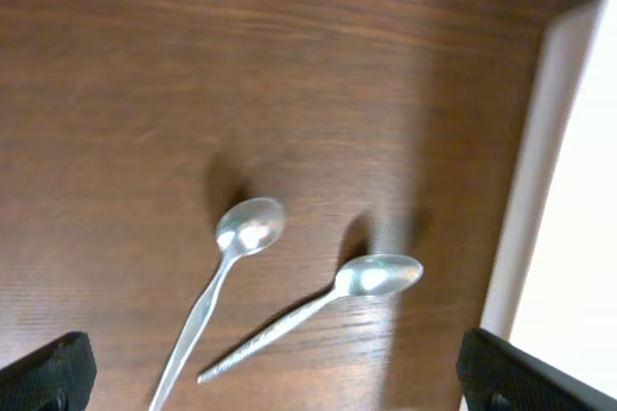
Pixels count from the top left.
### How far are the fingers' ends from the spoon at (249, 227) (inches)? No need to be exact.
approximately 3 in

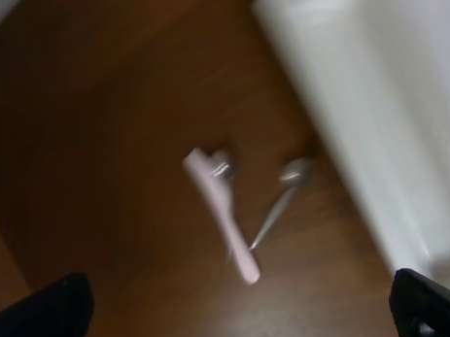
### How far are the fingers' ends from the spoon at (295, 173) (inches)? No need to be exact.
approximately 10 in

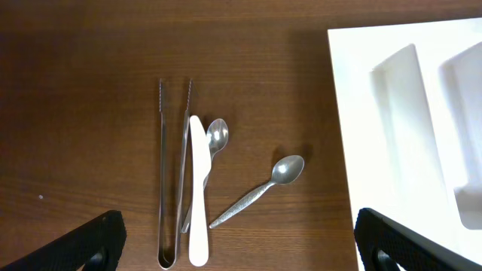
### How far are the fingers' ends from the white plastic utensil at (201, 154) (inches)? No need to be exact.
approximately 8 in

